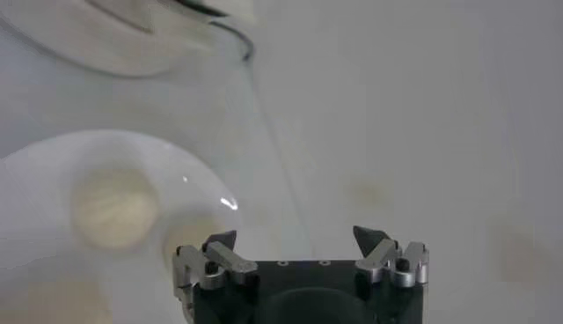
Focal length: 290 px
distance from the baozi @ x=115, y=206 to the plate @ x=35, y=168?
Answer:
7.7 cm
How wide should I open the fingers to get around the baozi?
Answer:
8.5 cm
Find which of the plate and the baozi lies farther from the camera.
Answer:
the baozi
